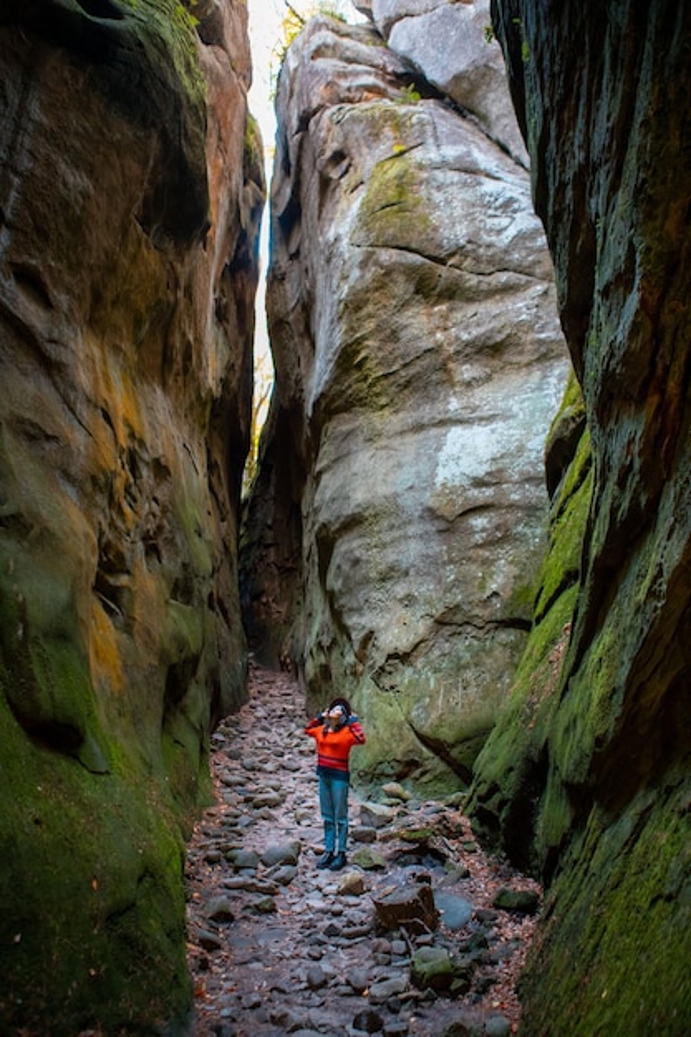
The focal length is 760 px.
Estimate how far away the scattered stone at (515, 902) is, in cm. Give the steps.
Endpoints: (494, 896), (538, 905)
Actual span ≈ 36.4 cm
Span in the image = √((538 - 494)² + (905 - 896)²) = 45 px
Depth = focal length × actual span / span in the image = 760 × 36.4 / 45 = 614.8 cm
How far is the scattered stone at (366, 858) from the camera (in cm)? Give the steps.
Endpoints: (350, 860), (385, 860)
Actual span ≈ 35.1 cm
Span in the image = 385 - 350 = 35 px
Depth = focal length × actual span / span in the image = 760 × 35.1 / 35 = 762.2 cm
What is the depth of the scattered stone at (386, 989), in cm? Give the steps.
Endpoints: (368, 997), (409, 982)
Actual span ≈ 29.5 cm
Span in the image = √((409 - 368)² + (997 - 982)²) = 44 px
Depth = focal length × actual span / span in the image = 760 × 29.5 / 44 = 509.5 cm
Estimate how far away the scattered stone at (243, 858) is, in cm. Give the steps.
Endpoints: (227, 858), (259, 858)
Actual span ≈ 31.7 cm
Span in the image = 259 - 227 = 32 px
Depth = focal length × actual span / span in the image = 760 × 31.7 / 32 = 752.9 cm
